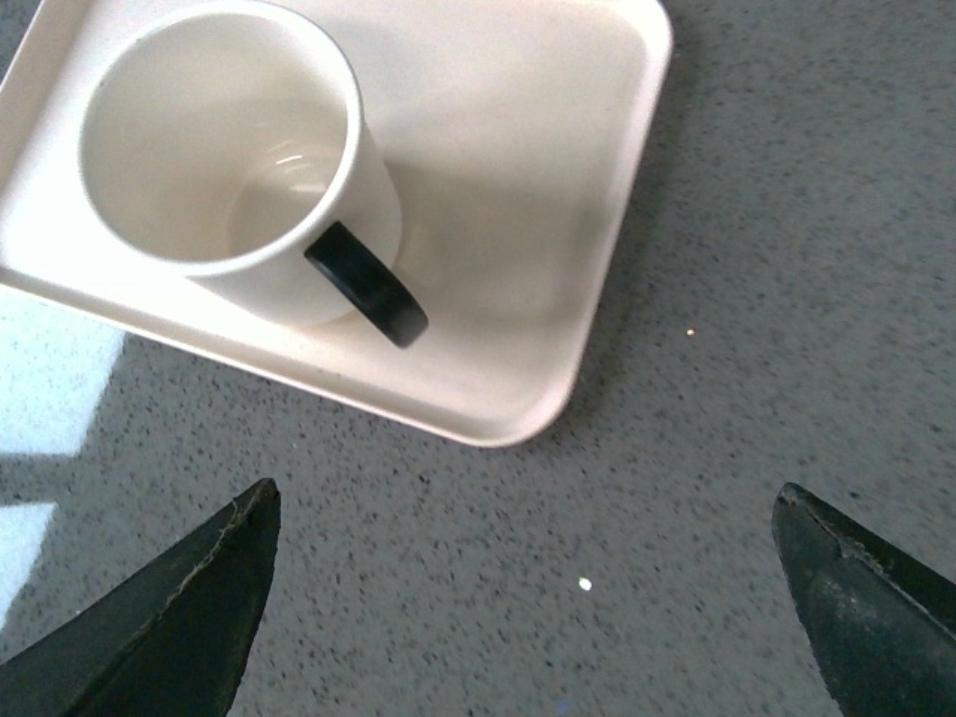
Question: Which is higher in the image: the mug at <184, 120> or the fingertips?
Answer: The mug at <184, 120>

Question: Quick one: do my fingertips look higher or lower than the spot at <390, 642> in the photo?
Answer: Higher

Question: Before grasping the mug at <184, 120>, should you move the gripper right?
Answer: No

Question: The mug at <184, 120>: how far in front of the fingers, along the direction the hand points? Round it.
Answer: About 0.15 meters

